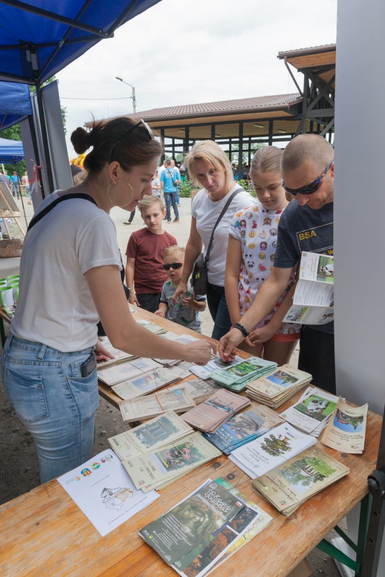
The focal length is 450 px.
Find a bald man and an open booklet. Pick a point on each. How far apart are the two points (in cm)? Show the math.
Bald man: pixel (290, 247), depth ≈ 171.4 cm
Open booklet: pixel (313, 290), depth ≈ 151.3 cm
Difference in the image plane ≈ 16.8 cm
Depth difference = 171.4 - 151.3 = 20.1 cm
Total distance = sqrt(difference in the image plane^2 + depth difference^2) = sqrt(16.8^2 + 20.1^2) = 26.2 cm
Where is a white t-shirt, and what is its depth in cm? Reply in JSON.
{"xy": [63, 274], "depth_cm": 118.8}
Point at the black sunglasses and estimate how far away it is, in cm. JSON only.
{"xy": [308, 186], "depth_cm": 149.8}
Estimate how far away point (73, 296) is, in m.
1.217
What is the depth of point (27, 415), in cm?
127.1
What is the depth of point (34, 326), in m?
1.219
